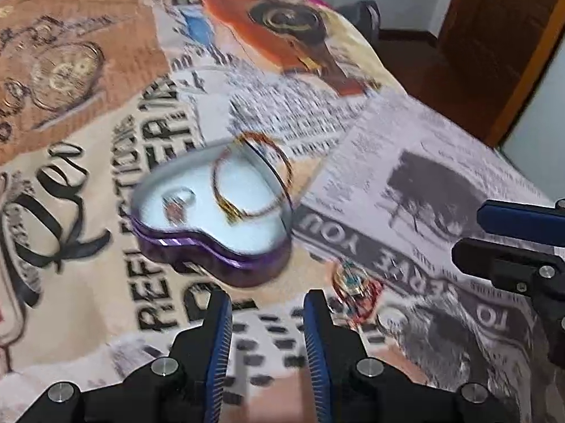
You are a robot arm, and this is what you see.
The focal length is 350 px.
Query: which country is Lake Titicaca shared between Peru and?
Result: Lake Titicaca is shared between Peru and Bolivia.
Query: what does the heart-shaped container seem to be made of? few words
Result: shiny metal, probably tin
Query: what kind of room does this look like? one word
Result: Bedroom
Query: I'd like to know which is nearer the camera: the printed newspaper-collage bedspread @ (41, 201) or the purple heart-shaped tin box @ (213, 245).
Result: purple heart-shaped tin box
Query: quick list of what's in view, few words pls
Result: heart-shaped tin, bangle, rings, small red jewellery piece, printed fabric, gripper fingers
